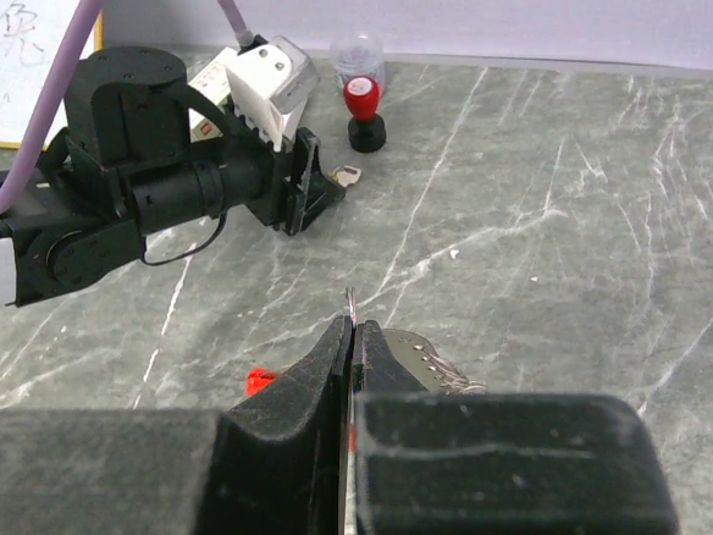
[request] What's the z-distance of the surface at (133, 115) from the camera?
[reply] 297 mm
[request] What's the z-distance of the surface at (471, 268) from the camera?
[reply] 444 mm
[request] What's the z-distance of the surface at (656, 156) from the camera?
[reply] 474 mm
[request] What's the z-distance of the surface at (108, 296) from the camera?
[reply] 477 mm
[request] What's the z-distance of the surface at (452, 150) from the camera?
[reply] 507 mm
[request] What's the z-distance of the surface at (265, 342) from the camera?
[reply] 435 mm
